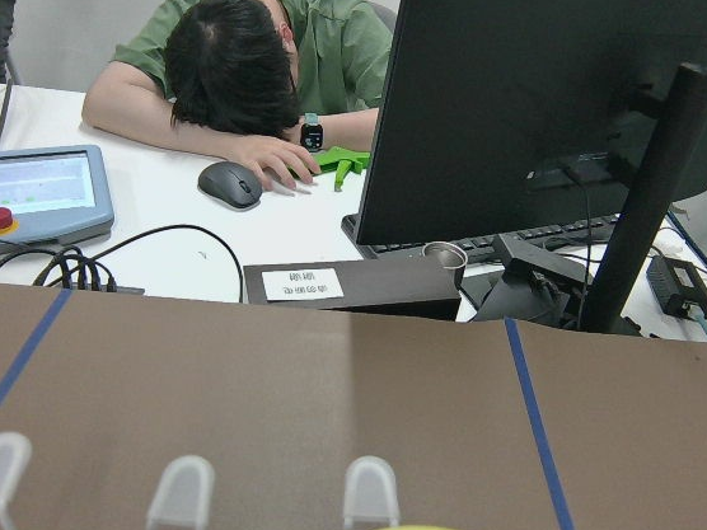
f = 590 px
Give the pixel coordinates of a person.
[263, 61]
